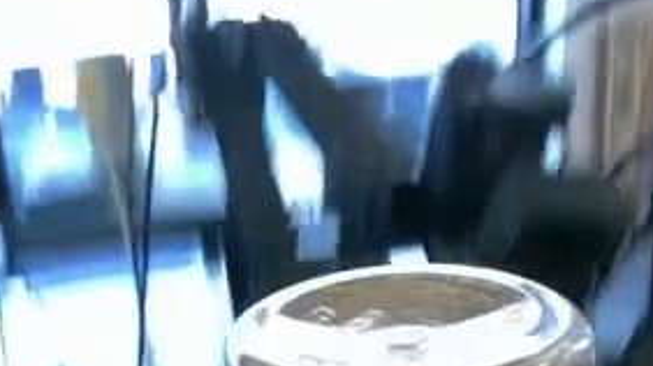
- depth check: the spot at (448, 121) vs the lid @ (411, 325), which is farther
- the spot at (448, 121)
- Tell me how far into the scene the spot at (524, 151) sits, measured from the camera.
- 37.8 centimeters
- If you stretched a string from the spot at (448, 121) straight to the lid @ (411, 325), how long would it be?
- 31.2 centimeters
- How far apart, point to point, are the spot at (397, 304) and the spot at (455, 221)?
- 30.9 centimeters
